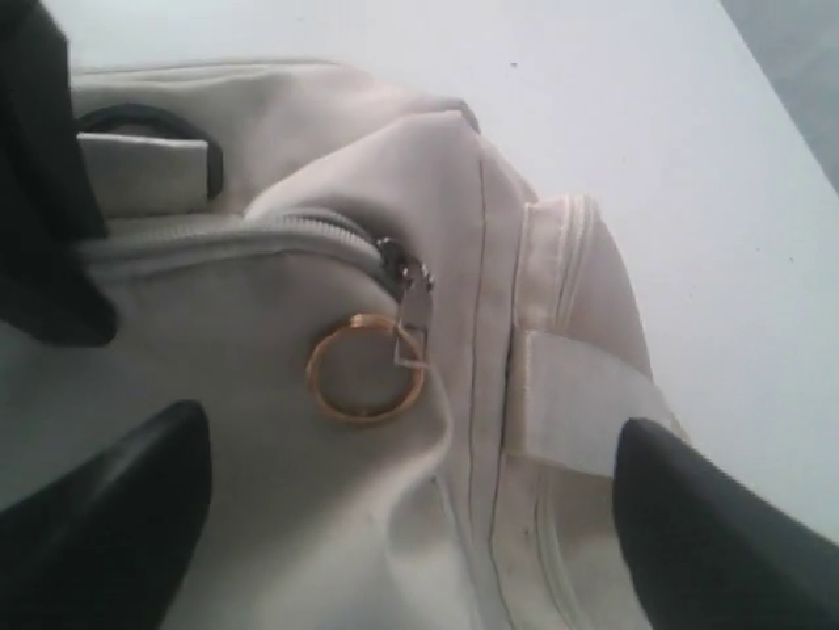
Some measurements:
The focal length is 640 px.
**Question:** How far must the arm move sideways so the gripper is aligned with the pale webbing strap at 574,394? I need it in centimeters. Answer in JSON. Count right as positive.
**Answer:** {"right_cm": 4.9}

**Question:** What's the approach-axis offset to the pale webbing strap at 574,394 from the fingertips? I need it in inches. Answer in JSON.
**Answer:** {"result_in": 2.7}

